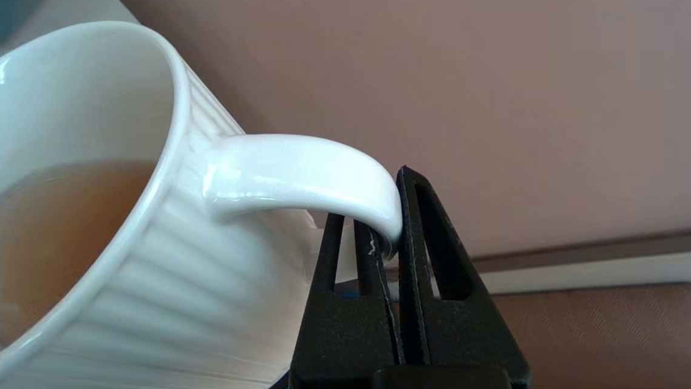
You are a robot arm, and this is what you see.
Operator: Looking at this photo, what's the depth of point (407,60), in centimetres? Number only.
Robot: 26.9
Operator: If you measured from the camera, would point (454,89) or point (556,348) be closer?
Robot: point (454,89)
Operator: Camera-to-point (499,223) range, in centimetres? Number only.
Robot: 40.1
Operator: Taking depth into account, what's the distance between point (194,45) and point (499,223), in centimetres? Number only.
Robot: 33.3
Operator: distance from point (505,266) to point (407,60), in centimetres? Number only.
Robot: 29.1
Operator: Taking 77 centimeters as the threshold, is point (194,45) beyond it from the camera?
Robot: no
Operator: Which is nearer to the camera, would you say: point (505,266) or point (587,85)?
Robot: point (587,85)
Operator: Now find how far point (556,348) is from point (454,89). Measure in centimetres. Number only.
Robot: 32.9
